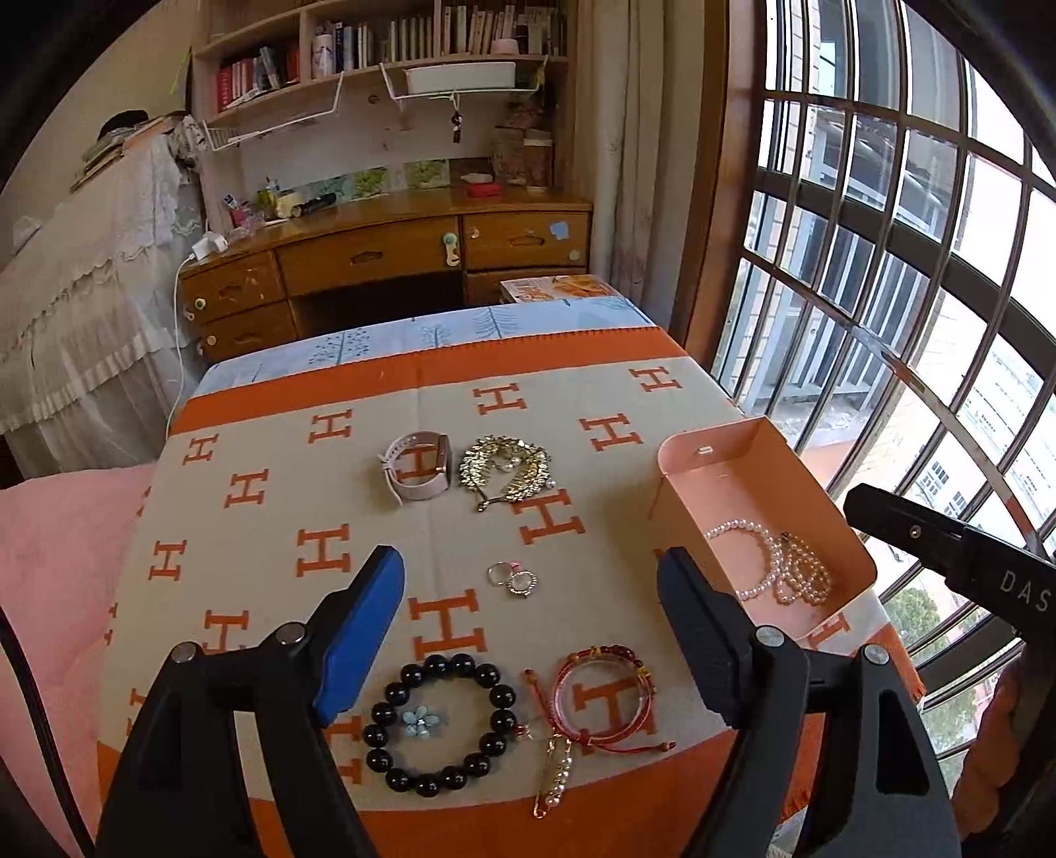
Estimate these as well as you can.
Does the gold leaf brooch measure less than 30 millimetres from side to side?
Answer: no
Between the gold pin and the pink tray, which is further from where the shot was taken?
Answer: the pink tray
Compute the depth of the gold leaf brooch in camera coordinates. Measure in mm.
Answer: 333 millimetres
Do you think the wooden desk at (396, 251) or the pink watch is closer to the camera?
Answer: the pink watch
